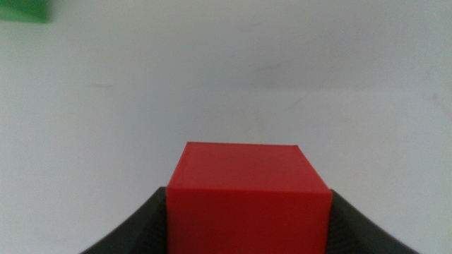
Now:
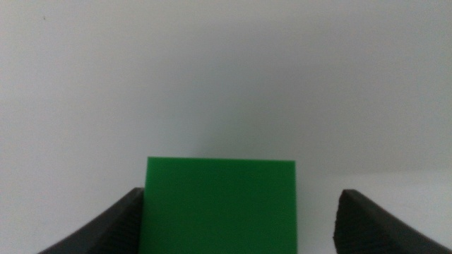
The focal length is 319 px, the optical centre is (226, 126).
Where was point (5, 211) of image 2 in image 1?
out of view
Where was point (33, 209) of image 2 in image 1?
out of view
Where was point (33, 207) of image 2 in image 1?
out of view
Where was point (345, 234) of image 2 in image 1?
on the gripper
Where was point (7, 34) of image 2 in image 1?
out of view
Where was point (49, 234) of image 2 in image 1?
out of view
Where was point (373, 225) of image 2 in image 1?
on the gripper
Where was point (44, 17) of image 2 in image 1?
out of view
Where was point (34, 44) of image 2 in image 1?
out of view
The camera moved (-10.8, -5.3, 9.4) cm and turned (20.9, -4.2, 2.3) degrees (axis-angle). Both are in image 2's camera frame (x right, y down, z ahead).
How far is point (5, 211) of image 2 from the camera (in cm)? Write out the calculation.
Same point in image 1: out of view, so can't triangulate
Estimated depth ≈ 14.6 cm
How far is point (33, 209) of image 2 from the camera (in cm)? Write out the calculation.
Same point in image 1: out of view, so can't triangulate
Estimated depth ≈ 14.6 cm
